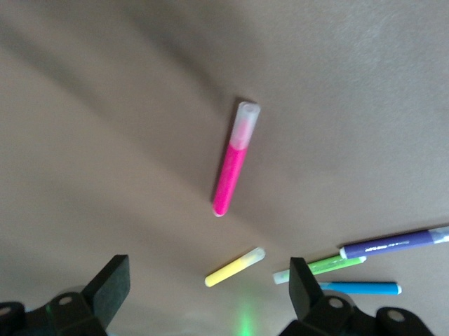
Would it be a mistake to describe the pink marker seen at [248, 111] as being to the left of the blue marker seen at [381, 288] in this photo?
Answer:
no
If you rotated this photo by 180 degrees, would the blue marker seen at [381, 288] be the higher of the two, compared with the pink marker seen at [248, 111]?
Answer:
yes
Would a leftward swipe starting at the pink marker seen at [248, 111], as seen by the camera, head toward the blue marker seen at [381, 288]?
Answer:
no
If the blue marker seen at [381, 288] were put where the pink marker seen at [248, 111] is and the pink marker seen at [248, 111] where the blue marker seen at [381, 288] is, would the pink marker seen at [248, 111] be moving toward the camera?
Answer:
no
When painting this scene from back to front, would the blue marker seen at [381, 288] be painted before the pink marker seen at [248, 111]?
Answer:
yes
